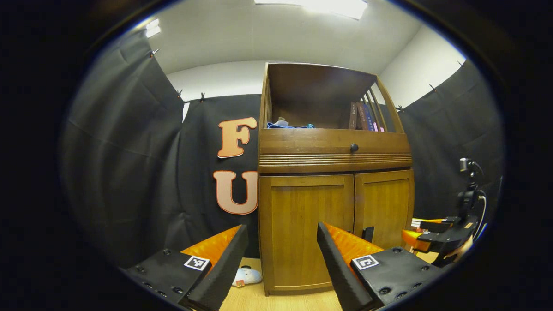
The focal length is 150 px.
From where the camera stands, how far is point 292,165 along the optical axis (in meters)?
0.404

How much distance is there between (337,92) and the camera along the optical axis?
2.562 feet

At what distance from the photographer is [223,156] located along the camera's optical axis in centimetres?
90.7

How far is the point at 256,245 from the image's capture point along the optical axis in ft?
2.564

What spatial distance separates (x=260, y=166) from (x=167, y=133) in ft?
2.747

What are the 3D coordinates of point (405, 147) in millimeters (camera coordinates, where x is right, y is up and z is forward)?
(493, 37, 402)

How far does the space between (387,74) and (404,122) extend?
1.874 metres

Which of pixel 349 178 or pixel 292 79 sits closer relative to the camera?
pixel 349 178

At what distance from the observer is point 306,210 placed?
0.385m

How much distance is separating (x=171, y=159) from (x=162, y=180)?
0.592 ft

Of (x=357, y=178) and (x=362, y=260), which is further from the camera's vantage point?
(x=357, y=178)

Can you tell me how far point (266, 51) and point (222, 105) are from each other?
162.6cm

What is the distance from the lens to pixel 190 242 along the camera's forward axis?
69.4 cm

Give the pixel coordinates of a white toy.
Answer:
(247, 276)

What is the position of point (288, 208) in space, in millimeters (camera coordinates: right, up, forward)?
(32, -167, 387)

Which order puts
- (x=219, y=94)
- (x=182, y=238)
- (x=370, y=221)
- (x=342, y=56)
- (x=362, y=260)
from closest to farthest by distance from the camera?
1. (x=362, y=260)
2. (x=370, y=221)
3. (x=182, y=238)
4. (x=219, y=94)
5. (x=342, y=56)

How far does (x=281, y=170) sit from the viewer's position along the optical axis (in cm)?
40.3

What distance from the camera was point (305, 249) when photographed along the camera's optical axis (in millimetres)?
354
